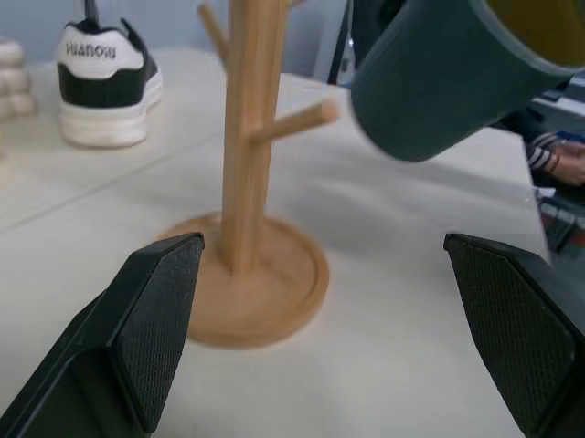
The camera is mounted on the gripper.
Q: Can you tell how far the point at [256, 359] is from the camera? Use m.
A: 0.206 m
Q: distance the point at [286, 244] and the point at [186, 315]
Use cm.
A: 19.6 cm
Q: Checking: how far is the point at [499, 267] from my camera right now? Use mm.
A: 78 mm
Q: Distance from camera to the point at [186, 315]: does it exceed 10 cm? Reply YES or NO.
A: NO
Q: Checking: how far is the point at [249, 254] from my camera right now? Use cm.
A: 24.5 cm
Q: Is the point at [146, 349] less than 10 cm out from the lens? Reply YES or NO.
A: YES
